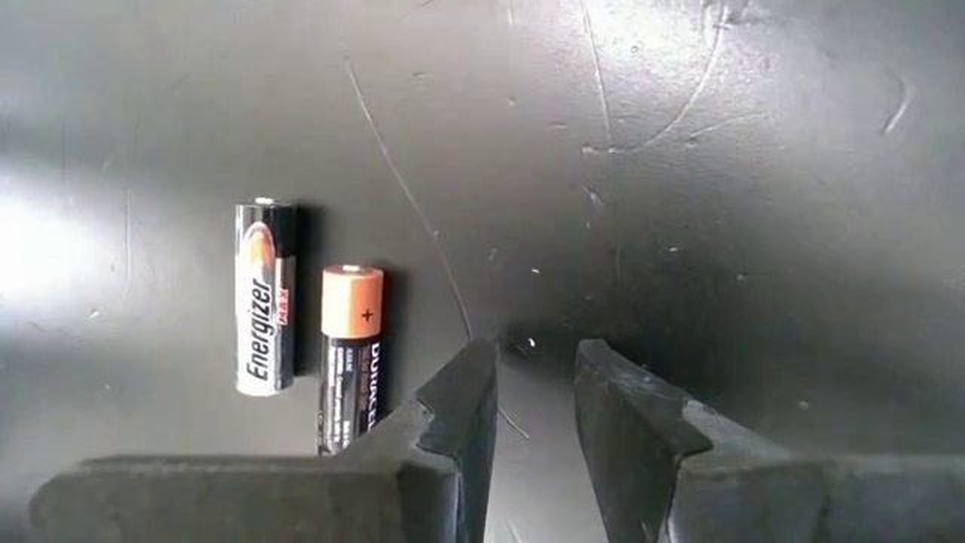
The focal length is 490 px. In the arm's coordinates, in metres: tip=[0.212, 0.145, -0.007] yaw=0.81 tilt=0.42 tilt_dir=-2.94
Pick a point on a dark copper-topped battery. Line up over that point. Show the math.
Dark copper-topped battery: pixel (355, 355)
Spot straight below the gripper: (533, 355)
Offset right in the image ≈ -0.042 m
Offset up in the image ≈ -0.003 m
Image right, in the arm's axes = (cos(yaw), sin(yaw)) = (cos(0.81), sin(0.81)) = (0.689, 0.724)
Image up, in the arm's axes = (-sin(yaw), cos(yaw)) = (-0.724, 0.689)
Move = offset right × image right + offset up × image up = -0.042 × (0.689, 0.724) + (-0.003) × (-0.724, 0.689) = (-0.027, -0.032) m
Target = tip + move = (0.212, 0.145) + (-0.027, -0.032) = (0.185, 0.113) m
Length of the move = √((-0.027)² + (-0.032)²) = 0.042 m
Lined up before the move (within 0.02 m)? 0.042 ≥ 0.02, so no
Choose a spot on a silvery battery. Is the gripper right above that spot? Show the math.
Silvery battery: pixel (264, 296)
Spot straight below the gripper: (533, 355)
Offset right in the image ≈ -0.067 m
Offset up in the image ≈ 0.011 m
Image right, in the arm's axes = (cos(yaw), sin(yaw)) = (cos(0.81), sin(0.81)) = (0.689, 0.724)
Image up, in the arm's axes = (-sin(yaw), cos(yaw)) = (-0.724, 0.689)
Move = offset right × image right + offset up × image up = -0.067 × (0.689, 0.724) + 0.011 × (-0.724, 0.689) = (-0.054, -0.041) m
Target = tip + move = (0.212, 0.145) + (-0.054, -0.041) = (0.158, 0.104) m
Length of the move = √((-0.054)² + (-0.041)²) = 0.068 m
Lined up (within 0.02 m)? 0.068 ≥ 0.02, so no
